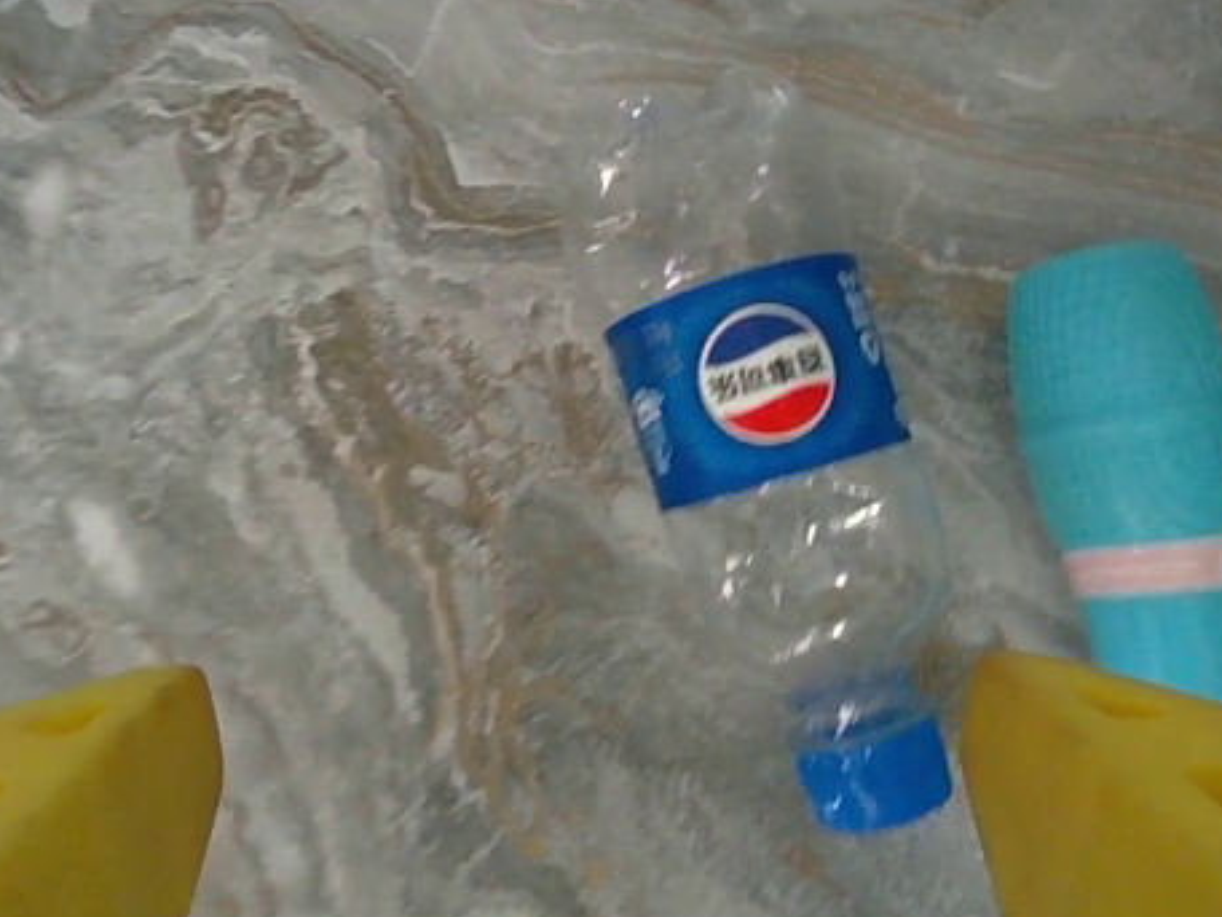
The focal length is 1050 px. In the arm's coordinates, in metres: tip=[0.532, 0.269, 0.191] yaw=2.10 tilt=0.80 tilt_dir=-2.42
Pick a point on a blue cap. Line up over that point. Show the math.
Blue cap: at (883, 781)
Going straight down, the gripper lands at: (728, 689)
Offset right in the picture ≈ 0.031 m
Offset up in the picture ≈ -0.018 m
Picture right, in the arm's axes = (cos(yaw), sin(yaw)) = (cos(2.10), sin(2.10)) = (-0.505, 0.863)
Picture up, in the arm's axes = (-sin(yaw), cos(yaw)) = (-0.863, -0.505)
Move = offset right × picture right + offset up × picture up = 0.031 × (-0.505, 0.863) + (-0.018) × (-0.863, -0.505) = (0.000, 0.036) m
New position = tip + move = (0.532, 0.269) + (0.000, 0.036) = (0.532, 0.305) m
Length of the move = √(0.000² + 0.036²) = 0.036 m
Lined up already (within 0.02 m)? 0.036 ≥ 0.02, so no
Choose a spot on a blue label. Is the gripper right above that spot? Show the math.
Blue label: at (751, 374)
Going straight down, the gripper lands at: (728, 689)
Offset right in the picture ≈ 0.012 m
Offset up in the picture ≈ 0.058 m
Picture right, in the arm's axes = (cos(yaw), sin(yaw)) = (cos(2.10), sin(2.10)) = (-0.505, 0.863)
Picture up, in the arm's axes = (-sin(yaw), cos(yaw)) = (-0.863, -0.505)
Move = offset right × picture right + offset up × picture up = 0.012 × (-0.505, 0.863) + 0.058 × (-0.863, -0.505) = (-0.056, -0.019) m
New position = tip + move = (0.532, 0.269) + (-0.056, -0.019) = (0.476, 0.250) m
Length of the move = √((-0.056)² + (-0.019)²) = 0.059 m
Lined up (within 0.02 m)? 0.059 ≥ 0.02, so no
